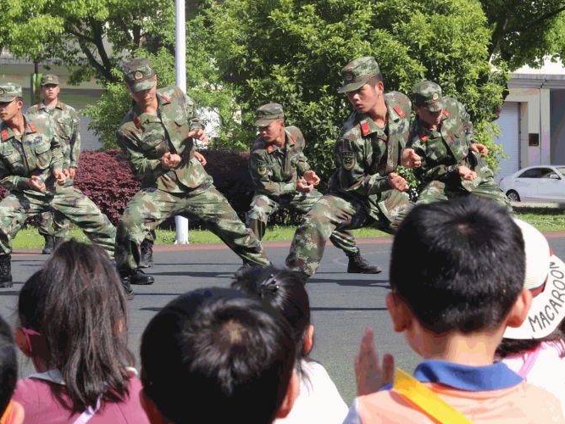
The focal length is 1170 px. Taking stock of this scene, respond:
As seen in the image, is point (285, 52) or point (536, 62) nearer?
point (285, 52)

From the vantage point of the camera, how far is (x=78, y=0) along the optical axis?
26.1 metres

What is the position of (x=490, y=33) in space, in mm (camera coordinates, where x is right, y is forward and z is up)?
(4664, 26121, 4008)

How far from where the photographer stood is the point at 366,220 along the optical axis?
9688 mm

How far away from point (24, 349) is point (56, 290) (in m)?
0.20

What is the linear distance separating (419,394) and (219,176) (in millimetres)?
20360

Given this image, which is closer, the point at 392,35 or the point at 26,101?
the point at 392,35

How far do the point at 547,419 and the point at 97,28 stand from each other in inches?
1124

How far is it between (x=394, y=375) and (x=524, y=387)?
296 mm

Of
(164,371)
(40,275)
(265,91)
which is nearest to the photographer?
(164,371)

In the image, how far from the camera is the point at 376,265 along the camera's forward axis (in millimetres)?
14570

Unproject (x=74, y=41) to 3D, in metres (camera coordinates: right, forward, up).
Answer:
(-5.83, 32.87, 4.76)

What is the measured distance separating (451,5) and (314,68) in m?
3.43

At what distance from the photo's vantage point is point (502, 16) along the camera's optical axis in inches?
1281

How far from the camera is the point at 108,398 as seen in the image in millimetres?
3462

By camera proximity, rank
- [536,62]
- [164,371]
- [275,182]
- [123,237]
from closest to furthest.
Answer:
[164,371], [123,237], [275,182], [536,62]

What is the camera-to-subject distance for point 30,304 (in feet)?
11.9

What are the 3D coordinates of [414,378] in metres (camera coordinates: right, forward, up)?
(0.29, 2.52, -0.36)

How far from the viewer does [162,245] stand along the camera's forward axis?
18.5 metres

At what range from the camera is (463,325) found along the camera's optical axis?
264 cm

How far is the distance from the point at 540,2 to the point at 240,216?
13.8 metres

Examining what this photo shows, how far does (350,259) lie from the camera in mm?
12901

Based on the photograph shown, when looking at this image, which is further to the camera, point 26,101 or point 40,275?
point 26,101
